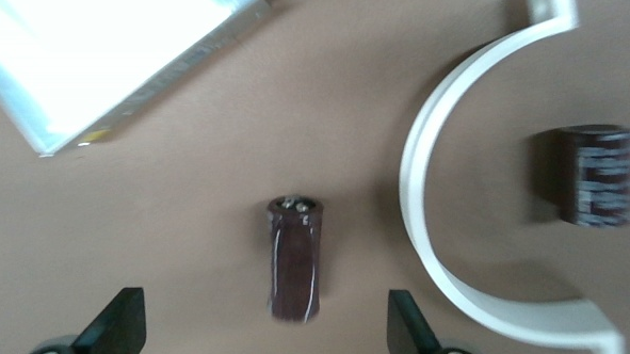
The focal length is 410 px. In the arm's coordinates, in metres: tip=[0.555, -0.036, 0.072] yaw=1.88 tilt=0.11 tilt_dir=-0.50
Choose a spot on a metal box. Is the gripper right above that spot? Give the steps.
Metal box: at (87, 14)
Spot straight below the gripper: (280, 259)
Error right in the picture ≈ -0.082 m
Error up in the picture ≈ 0.123 m
Picture right, in the arm's axes = (cos(yaw), sin(yaw)) = (cos(1.88), sin(1.88)) = (-0.304, 0.953)
Picture up, in the arm's axes = (-sin(yaw), cos(yaw)) = (-0.953, -0.304)
Move = error right * picture right + error up * picture up = -0.082 * (-0.304, 0.953) + 0.123 * (-0.953, -0.304) = (-0.092, -0.116) m
Target = tip + move = (0.555, -0.036) + (-0.092, -0.116) = (0.463, -0.152) m
Length of the move = sqrt((-0.092)^2 + (-0.116)^2) = 0.148 m
Lined up (within 0.02 m)? 0.148 >= 0.02, so no
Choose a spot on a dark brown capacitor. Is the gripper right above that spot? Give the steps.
Dark brown capacitor: at (296, 259)
Spot straight below the gripper: (280, 259)
Error right in the picture ≈ 0.009 m
Error up in the picture ≈ -0.001 m
Picture right, in the arm's axes = (cos(yaw), sin(yaw)) = (cos(1.88), sin(1.88)) = (-0.304, 0.953)
Picture up, in the arm's axes = (-sin(yaw), cos(yaw)) = (-0.953, -0.304)
Move = error right * picture right + error up * picture up = 0.009 * (-0.304, 0.953) + (-0.001) * (-0.953, -0.304) = (-0.002, 0.009) m
Target = tip + move = (0.555, -0.036) + (-0.002, 0.009) = (0.553, -0.027) m
Length of the move = sqrt((-0.002)^2 + 0.009^2) = 0.009 m
Lined up (within 0.02 m)? 0.009 < 0.02, so yes
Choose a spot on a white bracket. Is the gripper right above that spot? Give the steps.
White bracket: at (414, 186)
Spot straight below the gripper: (280, 259)
Error right in the picture ≈ 0.067 m
Error up in the picture ≈ 0.039 m
Picture right, in the arm's axes = (cos(yaw), sin(yaw)) = (cos(1.88), sin(1.88)) = (-0.304, 0.953)
Picture up, in the arm's axes = (-sin(yaw), cos(yaw)) = (-0.953, -0.304)
Move = error right * picture right + error up * picture up = 0.067 * (-0.304, 0.953) + 0.039 * (-0.953, -0.304) = (-0.058, 0.052) m
Target = tip + move = (0.555, -0.036) + (-0.058, 0.052) = (0.497, 0.016) m
Length of the move = sqrt((-0.058)^2 + 0.052^2) = 0.078 m
Lined up (within 0.02 m)? 0.078 >= 0.02, so no
